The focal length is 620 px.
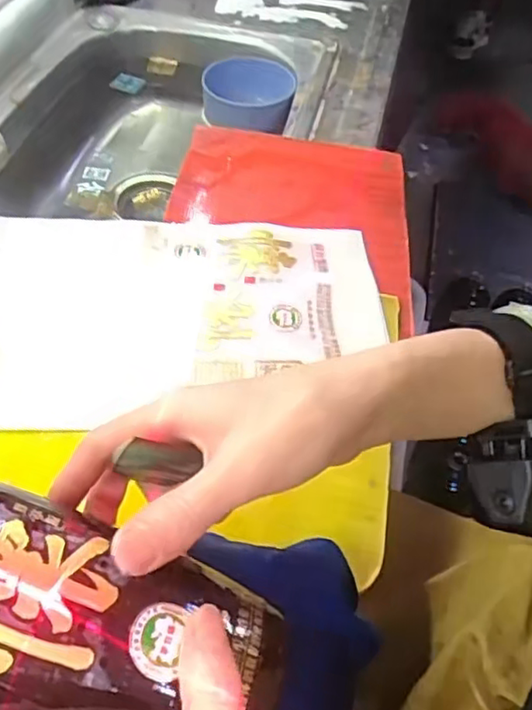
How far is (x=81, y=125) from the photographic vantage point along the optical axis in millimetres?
745

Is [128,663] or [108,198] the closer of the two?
[128,663]

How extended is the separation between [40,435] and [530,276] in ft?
5.018

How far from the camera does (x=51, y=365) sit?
426mm

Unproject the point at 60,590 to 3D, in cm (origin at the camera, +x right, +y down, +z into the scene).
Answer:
(-7.6, 8.7, 23.0)

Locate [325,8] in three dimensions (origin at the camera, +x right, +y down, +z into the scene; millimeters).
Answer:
(82, -480, 854)

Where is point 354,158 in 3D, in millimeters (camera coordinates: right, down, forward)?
(87, -194, 613)

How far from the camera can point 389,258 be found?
0.535 meters

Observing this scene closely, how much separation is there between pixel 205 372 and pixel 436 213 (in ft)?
4.794

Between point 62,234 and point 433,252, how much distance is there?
1263mm

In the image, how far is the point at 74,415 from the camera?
0.410 m

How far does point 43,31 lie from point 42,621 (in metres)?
0.737

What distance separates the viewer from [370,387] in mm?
267

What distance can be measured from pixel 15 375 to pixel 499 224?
1.566 meters

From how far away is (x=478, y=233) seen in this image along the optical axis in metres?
1.672

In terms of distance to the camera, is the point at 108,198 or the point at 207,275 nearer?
the point at 207,275

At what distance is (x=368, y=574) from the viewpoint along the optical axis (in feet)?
1.200

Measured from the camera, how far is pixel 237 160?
1.916ft

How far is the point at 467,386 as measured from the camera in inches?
11.70

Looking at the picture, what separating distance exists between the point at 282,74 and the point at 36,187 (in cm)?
33.4

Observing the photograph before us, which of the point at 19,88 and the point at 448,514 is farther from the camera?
the point at 19,88

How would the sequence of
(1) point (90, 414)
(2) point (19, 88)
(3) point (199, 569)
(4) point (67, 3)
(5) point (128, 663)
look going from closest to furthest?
1. (5) point (128, 663)
2. (3) point (199, 569)
3. (1) point (90, 414)
4. (2) point (19, 88)
5. (4) point (67, 3)

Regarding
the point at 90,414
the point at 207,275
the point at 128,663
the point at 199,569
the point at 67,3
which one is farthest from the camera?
the point at 67,3
